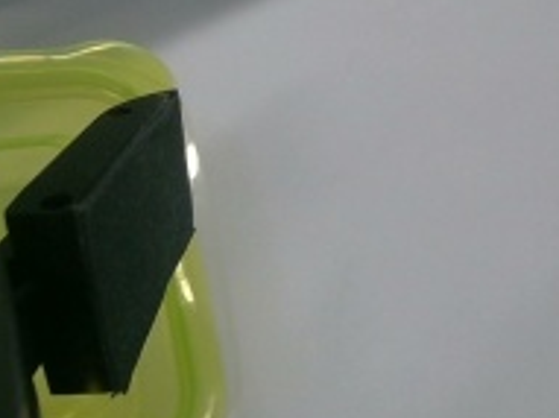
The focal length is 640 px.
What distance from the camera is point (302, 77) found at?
0.790 ft

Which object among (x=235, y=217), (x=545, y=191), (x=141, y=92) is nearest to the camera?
(x=141, y=92)

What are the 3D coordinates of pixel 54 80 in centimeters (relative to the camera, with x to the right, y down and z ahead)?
(-5.7, -3.3, 16.6)

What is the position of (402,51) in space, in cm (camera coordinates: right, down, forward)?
(5.2, -6.7, 25.8)

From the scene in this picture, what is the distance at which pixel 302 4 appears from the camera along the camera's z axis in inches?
10.11

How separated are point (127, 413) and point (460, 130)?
0.517ft

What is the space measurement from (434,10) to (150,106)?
20.9cm

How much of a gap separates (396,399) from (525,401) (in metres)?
0.045

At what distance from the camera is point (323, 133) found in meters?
0.232

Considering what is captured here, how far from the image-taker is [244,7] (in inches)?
9.79

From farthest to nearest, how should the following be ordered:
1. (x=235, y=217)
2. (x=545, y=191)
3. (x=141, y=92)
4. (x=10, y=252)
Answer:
(x=545, y=191)
(x=235, y=217)
(x=141, y=92)
(x=10, y=252)

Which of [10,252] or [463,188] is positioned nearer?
[10,252]

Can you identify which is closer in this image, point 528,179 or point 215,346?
point 215,346

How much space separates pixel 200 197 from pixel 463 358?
0.331 ft

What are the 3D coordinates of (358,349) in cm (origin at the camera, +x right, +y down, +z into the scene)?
(2.5, 4.3, 20.1)

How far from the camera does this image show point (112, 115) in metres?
0.098

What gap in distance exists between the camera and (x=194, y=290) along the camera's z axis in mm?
191

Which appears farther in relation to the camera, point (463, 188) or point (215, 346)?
point (463, 188)

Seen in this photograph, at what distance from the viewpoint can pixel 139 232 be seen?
8.9 cm

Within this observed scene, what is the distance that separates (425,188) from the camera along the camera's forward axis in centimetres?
23.2

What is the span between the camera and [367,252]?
0.216 metres

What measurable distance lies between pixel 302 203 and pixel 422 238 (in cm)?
4.5
